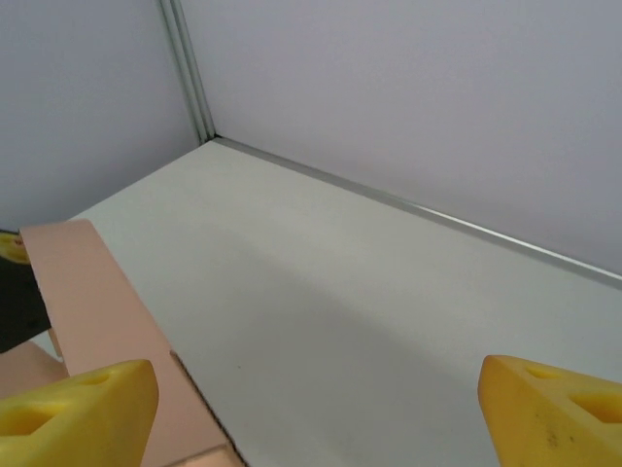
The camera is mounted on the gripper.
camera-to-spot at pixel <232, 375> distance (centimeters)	40.0
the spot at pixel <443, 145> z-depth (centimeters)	51.4
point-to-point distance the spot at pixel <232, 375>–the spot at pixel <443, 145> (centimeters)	39.2
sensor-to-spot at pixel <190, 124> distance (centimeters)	82.4
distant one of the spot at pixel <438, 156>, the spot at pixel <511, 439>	spot at pixel <438, 156>
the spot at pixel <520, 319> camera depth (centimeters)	42.8
